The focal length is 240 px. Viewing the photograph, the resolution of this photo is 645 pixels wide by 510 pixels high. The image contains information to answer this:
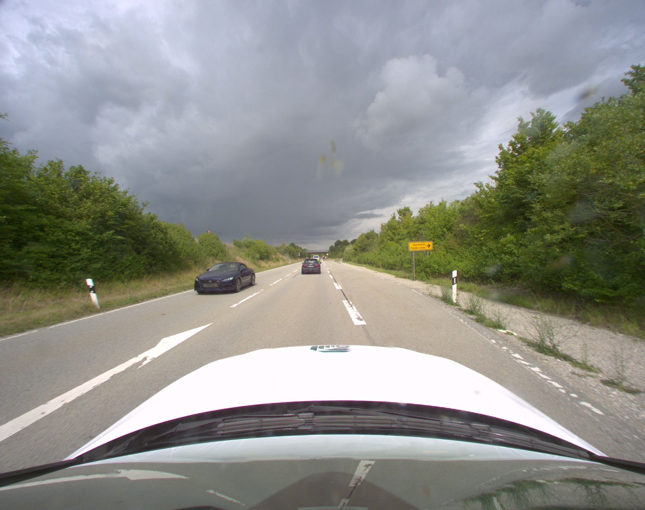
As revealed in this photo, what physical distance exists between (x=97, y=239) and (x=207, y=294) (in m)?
6.59

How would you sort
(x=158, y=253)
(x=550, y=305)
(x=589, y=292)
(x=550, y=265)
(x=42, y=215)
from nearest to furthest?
(x=589, y=292)
(x=550, y=305)
(x=550, y=265)
(x=42, y=215)
(x=158, y=253)

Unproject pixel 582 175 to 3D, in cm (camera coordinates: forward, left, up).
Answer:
(606, -642, 194)

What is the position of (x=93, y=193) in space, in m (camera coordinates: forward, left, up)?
(12.27, 11.89, 3.03)

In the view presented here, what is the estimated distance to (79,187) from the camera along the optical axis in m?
11.7

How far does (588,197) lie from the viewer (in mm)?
5953

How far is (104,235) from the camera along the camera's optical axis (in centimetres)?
1218

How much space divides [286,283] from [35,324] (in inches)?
401

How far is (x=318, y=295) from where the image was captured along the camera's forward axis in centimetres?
948

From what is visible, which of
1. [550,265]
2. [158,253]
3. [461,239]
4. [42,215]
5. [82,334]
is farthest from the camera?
[461,239]

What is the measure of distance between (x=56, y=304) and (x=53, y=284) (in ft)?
6.03

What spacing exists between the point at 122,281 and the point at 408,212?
3370 centimetres

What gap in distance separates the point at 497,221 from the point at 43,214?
74.9ft

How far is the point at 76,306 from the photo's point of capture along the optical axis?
8549 millimetres

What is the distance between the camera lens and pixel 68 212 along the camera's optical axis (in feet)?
37.0

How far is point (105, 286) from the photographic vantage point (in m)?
12.0

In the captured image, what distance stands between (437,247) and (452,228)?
184 centimetres

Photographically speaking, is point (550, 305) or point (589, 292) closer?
point (589, 292)

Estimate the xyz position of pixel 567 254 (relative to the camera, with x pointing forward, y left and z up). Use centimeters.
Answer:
(730, -727, -2)

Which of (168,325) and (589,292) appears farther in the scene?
(589,292)

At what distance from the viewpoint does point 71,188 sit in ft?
39.1

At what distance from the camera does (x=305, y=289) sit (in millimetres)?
11565
